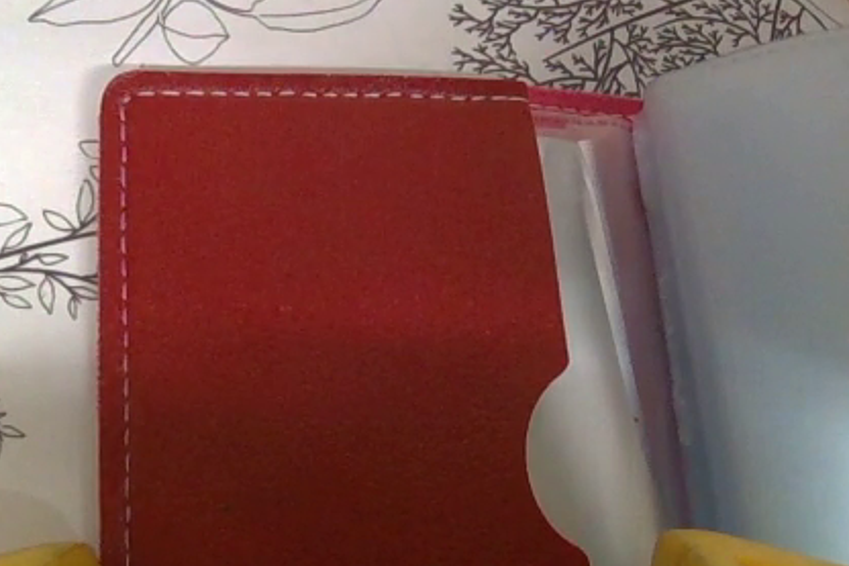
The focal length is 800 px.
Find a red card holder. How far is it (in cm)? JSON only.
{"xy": [333, 340], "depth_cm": 9.4}
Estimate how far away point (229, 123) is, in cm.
9.8
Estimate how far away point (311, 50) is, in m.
0.115
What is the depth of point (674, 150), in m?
0.109
